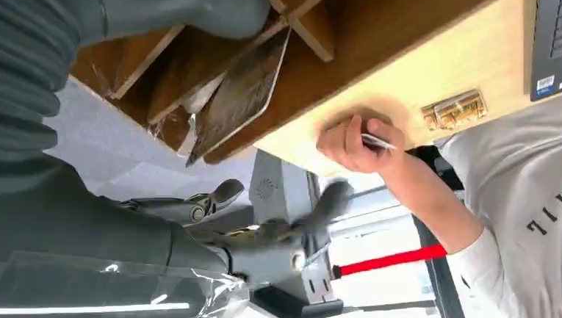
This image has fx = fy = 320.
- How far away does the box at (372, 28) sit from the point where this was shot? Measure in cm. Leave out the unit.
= 12.5
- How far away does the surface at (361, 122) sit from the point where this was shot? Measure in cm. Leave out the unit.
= 44.2
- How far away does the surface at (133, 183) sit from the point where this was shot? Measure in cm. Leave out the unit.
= 231.5
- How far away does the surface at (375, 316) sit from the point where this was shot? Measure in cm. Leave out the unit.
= 335.3
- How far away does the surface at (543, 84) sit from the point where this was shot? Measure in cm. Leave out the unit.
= 39.5
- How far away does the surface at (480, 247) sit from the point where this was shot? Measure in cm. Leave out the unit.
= 57.8
